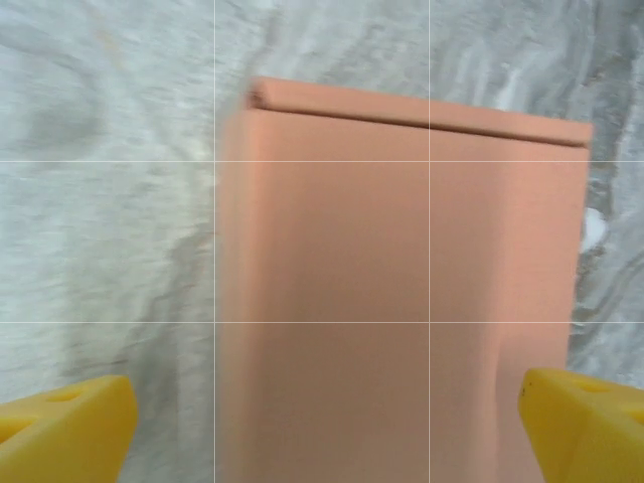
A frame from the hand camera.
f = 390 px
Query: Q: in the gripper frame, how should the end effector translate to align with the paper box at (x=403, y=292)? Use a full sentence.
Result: To aim the arm at the paper box at (x=403, y=292), jog it 1.9 cm right and 1.9 cm up.
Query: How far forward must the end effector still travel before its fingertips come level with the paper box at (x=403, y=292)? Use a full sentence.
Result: Counting only the direction the gripper points, the paper box at (x=403, y=292) is ahead of the jaw tips by 1.3 cm.
